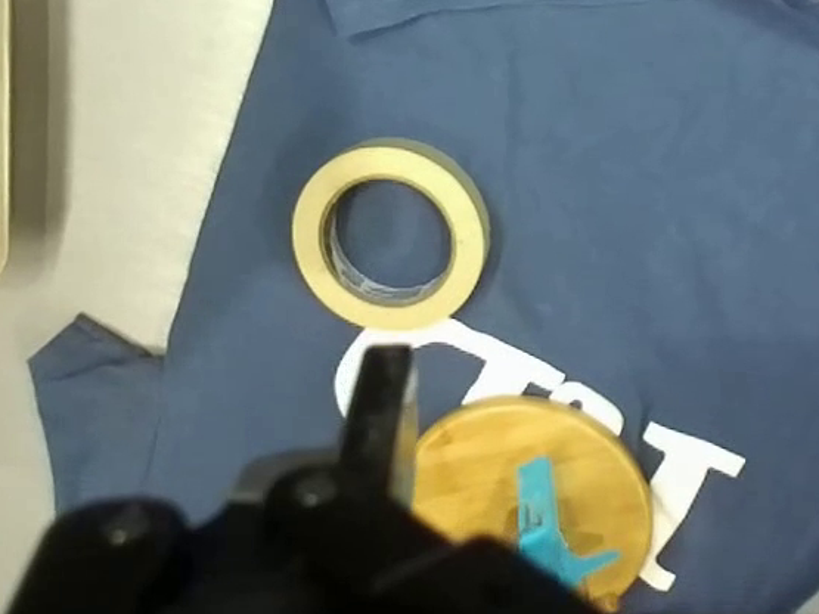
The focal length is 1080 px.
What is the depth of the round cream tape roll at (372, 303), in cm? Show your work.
Physical span: about 11.6 cm
Edge pixels: (292, 234), (487, 234)
Span in the image = 487 - 292 = 195 px
Depth = focal length * physical span / span in the image = 1080 * 11.6 / 195 = 64.2 cm
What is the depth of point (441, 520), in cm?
69.2
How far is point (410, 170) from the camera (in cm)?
60.1
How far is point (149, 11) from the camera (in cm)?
65.1
